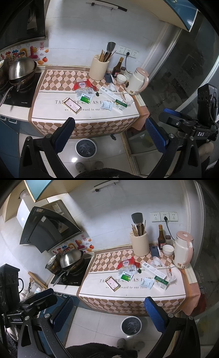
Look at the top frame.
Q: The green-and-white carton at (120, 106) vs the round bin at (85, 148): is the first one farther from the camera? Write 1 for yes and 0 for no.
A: 0
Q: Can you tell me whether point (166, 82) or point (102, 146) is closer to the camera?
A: In this photo, of point (166, 82) and point (102, 146), the one closer to the camera is point (166, 82).
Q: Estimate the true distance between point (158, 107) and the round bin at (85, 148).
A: The vector from point (158, 107) to the round bin at (85, 148) has a length of 105.0 centimetres.
